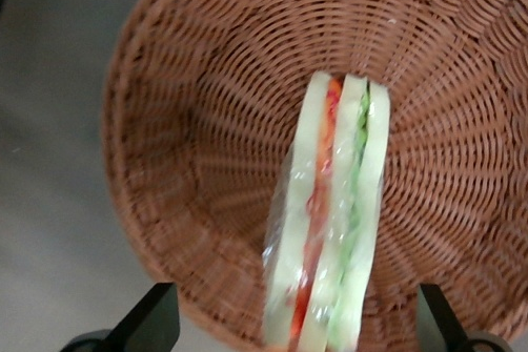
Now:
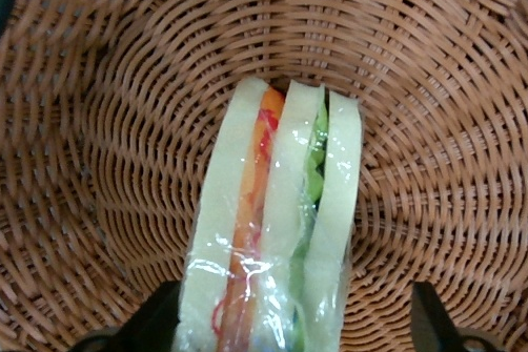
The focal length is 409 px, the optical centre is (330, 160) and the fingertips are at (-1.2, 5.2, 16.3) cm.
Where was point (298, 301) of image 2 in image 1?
[355, 197]
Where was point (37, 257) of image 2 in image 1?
[159, 193]
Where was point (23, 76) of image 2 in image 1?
[164, 69]
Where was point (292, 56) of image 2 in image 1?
[345, 59]
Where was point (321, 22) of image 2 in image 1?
[364, 38]
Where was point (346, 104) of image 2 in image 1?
[380, 90]
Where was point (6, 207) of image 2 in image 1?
[144, 156]
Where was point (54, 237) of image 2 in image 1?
[168, 182]
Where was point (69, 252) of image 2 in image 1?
[177, 193]
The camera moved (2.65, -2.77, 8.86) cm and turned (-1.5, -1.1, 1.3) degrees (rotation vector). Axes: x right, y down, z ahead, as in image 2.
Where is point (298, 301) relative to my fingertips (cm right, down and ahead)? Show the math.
Same point in image 1: (355, 197)
Lens distortion: small
Corrected for the turn = (355, 197) rotated by (1.5, 1.1, -1.3) degrees = (364, 186)
Parallax in y = 186 - 301 = -115 px
Pixels from centre = 186 - 160 = 26 px
Depth = (focal length · move down - pixels from centre · move ahead) / parallax = (409 · (-2.77) - 26 · 8.86) / (-115) = (-1132.93 - 230.36) / (-115) = -1363.29 / (-115) = 11.9 cm
Right of the camera = (x - centre x) · depth / focal length = (298 - 330) · 11.9 / 409 = -0.9 cm
Down from the camera = (y - centre y) · depth / focal length = (301 - 160) · 11.9 / 409 = 4.1 cm
From the fingertips = (right, down, depth) - fingertips = (-0.9, 4.1, 11.9) - (-1.2, 5.2, 16.3) = (0.3, -1.1, -4.4) cm
Between the fingers? no
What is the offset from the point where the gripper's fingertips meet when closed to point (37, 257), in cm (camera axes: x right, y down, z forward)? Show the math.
Same point in image 1: (159, 193)
Lens distortion: small
Corrected for the turn = (159, 193) rotated by (1.5, 1.1, -1.3) degrees = (169, 186)
Parallax in x = 169 - 37 = 132 px
Pixels from centre = 169 - 330 = -161 px
Depth = (focal length · move right - pixels from centre · move ahead) / parallax = (409 · 2.65 - (-161) · 8.86) / 132 = (1083.85 - (-1426.46)) / 132 = 2510.31 / 132 = 19.0 cm
Right of the camera ≈ -13.8 cm
Down from the camera ≈ 4.6 cm
From the fingertips = (right, down, depth) - fingertips = (-13.8, 4.6, 19.0) - (-1.2, 5.2, 16.3) = (-12.6, -0.6, 2.7) cm
Between the fingers? no
